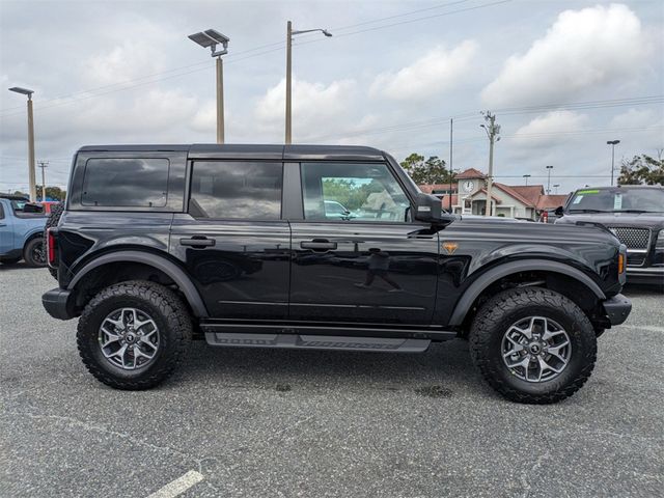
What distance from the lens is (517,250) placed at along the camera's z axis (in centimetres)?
332

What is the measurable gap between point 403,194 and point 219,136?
9.68 m

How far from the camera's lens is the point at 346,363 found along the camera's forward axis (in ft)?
13.5

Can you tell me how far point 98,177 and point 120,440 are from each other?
201 centimetres

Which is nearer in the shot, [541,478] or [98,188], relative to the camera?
[541,478]

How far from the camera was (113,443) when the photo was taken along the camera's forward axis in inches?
107

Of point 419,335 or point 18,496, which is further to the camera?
point 419,335

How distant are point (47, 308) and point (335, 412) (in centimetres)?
233

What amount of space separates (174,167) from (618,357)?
433 cm

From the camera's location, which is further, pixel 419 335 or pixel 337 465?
pixel 419 335

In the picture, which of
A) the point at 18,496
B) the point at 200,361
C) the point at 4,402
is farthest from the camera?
the point at 200,361

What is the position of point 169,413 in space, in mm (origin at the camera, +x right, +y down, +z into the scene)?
(-1104, 1118, 3111)

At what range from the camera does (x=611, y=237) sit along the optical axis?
11.3 feet

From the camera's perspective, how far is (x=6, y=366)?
3.93 m

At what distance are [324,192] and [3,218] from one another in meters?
9.25

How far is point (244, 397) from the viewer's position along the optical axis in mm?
3371

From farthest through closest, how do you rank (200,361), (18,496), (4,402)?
(200,361) → (4,402) → (18,496)

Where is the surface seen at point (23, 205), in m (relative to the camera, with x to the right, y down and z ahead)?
(-6.99, -0.98, 10.37)

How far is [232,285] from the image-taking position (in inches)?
136

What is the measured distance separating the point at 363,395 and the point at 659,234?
5.92 meters

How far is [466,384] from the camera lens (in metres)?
3.67

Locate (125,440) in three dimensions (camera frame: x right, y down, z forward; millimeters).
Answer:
(-1246, 1153, 2756)

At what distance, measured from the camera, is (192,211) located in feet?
11.6
